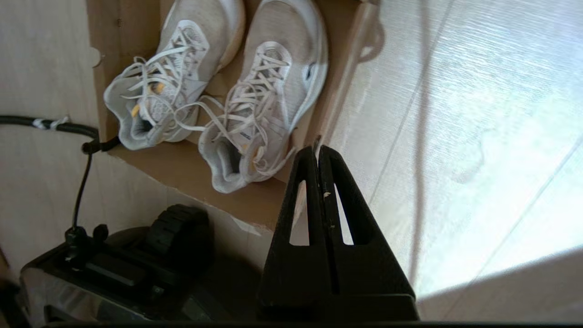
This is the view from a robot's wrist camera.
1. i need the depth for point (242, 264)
Approx. 63.5 cm.
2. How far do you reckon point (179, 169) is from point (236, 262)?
Approx. 28.2 cm.
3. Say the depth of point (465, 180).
Approx. 39.7 cm.
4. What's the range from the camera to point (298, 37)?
Approx. 32.9 cm.
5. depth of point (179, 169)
Approx. 45.2 cm.
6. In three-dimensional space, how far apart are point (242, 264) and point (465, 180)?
Approx. 46.3 cm.
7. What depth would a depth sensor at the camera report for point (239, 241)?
Approx. 62.2 cm.
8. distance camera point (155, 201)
Approx. 70.0 cm.
